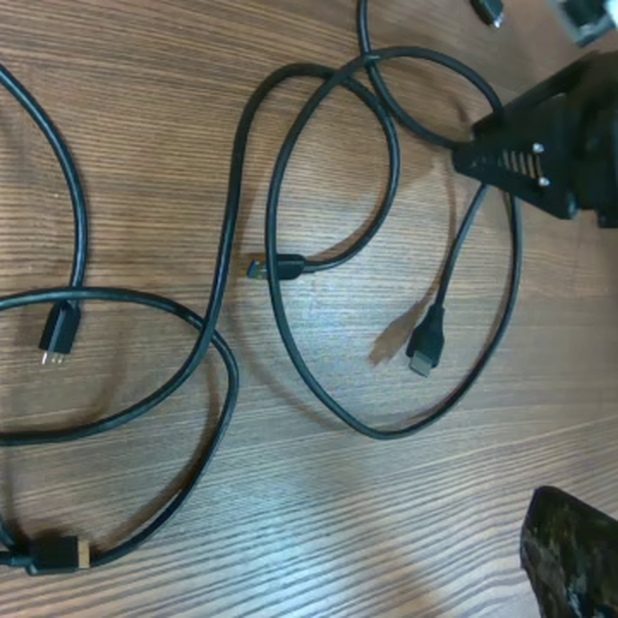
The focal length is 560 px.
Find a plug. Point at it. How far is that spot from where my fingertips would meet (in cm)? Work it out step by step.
Where the fingertips would meet: at (260, 507), depth ~ 9.5 cm
Plug: at (426, 342), depth ~ 36.6 cm
Ahead = object depth - fingertip depth = 36.6 - 9.5 = 27.1 cm
Right of the fingertips ~ 10.6 cm
Down from the fingertips ~ -1.3 cm
Total distance = sqrt(ahead**2 + right**2 + down**2) = sqrt(27.1**2 + 10.6**2 + (-1.3)**2) = 29.1 cm
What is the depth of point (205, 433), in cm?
29.4
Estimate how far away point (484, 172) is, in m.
0.345
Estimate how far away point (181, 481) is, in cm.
28.9
